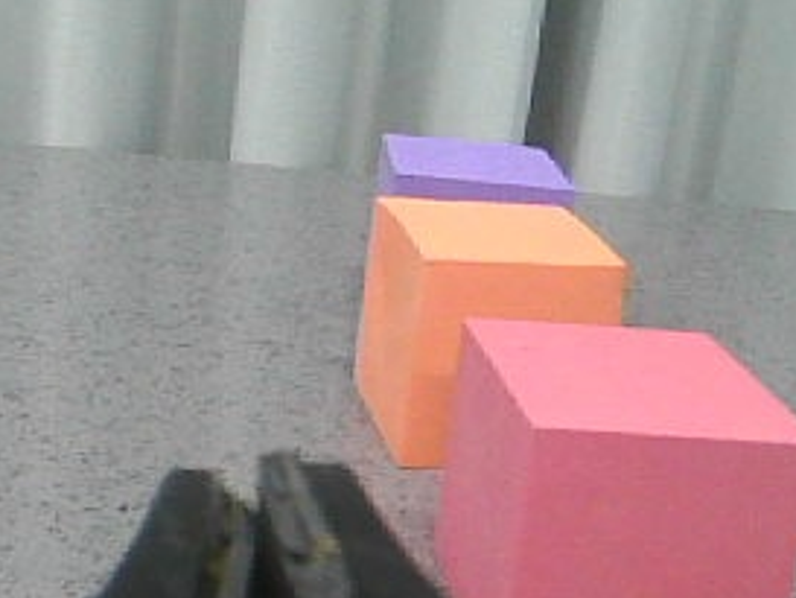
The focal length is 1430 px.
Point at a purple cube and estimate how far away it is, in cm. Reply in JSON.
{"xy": [418, 167], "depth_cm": 48.1}
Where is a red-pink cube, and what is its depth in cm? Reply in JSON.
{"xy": [628, 482], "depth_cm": 28.4}
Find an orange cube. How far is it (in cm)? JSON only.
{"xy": [444, 263], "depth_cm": 37.8}
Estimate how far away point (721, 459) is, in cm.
28.4
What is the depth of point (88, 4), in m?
0.689
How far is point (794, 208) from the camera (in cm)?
75.4
